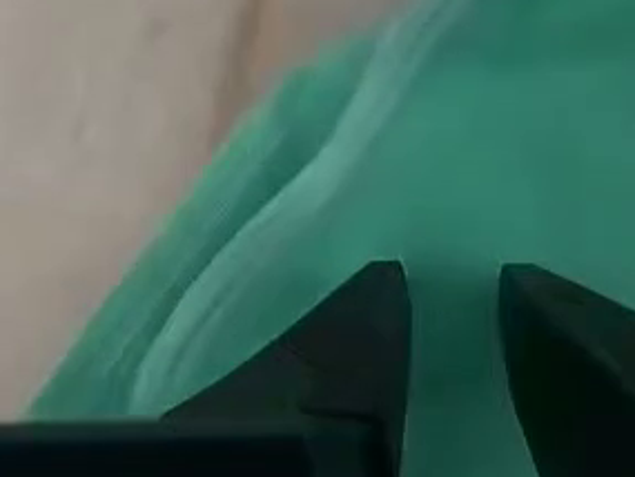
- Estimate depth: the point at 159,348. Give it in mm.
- ~102 millimeters
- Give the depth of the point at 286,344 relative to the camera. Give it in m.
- ~0.078 meters
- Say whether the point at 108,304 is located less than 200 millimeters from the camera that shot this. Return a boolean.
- true
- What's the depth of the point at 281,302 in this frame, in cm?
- ~10.4 centimeters
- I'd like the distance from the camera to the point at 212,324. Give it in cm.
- ~10.2 centimeters
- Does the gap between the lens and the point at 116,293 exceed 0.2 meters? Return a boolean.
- false
